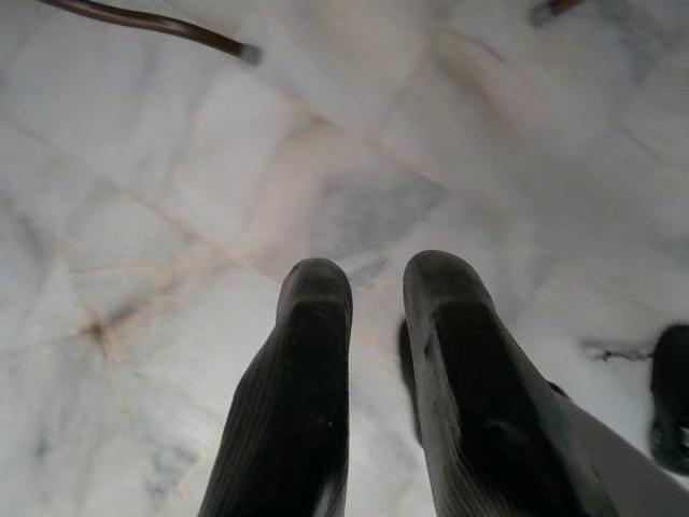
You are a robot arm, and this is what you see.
The estimated depth of pixel <50, 212> from the camera is 77 centimetres.
The Euclidean distance from the pale tiled floor near <163, 215> to pixel <108, 165> measures 17 centimetres.
The pale tiled floor near <163, 215> lies at roughly 70 centimetres from the camera.
